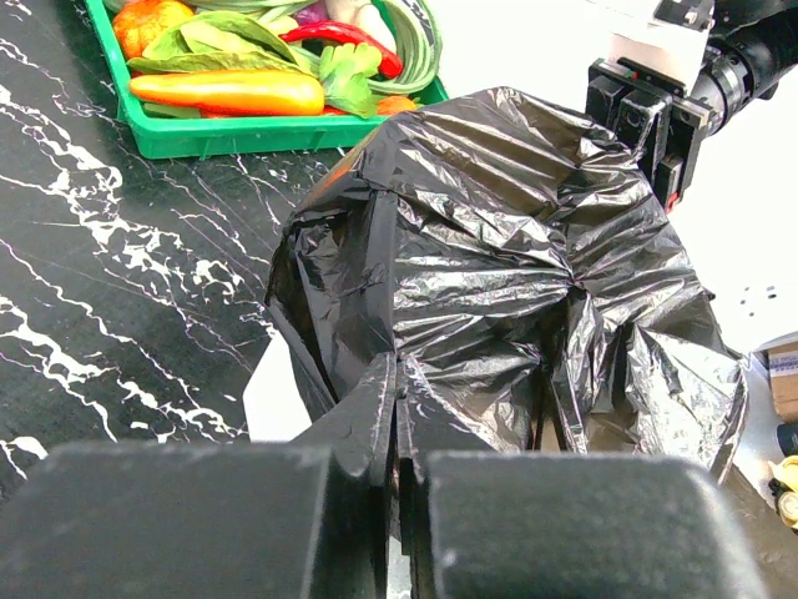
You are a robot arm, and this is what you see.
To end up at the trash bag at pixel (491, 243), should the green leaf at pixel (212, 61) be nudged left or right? right
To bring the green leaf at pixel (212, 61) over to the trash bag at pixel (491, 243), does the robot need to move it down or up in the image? down
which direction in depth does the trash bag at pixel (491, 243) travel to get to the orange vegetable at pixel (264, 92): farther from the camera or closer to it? farther
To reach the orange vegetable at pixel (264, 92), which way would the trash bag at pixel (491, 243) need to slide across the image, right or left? left
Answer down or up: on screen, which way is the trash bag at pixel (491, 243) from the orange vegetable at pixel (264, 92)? down
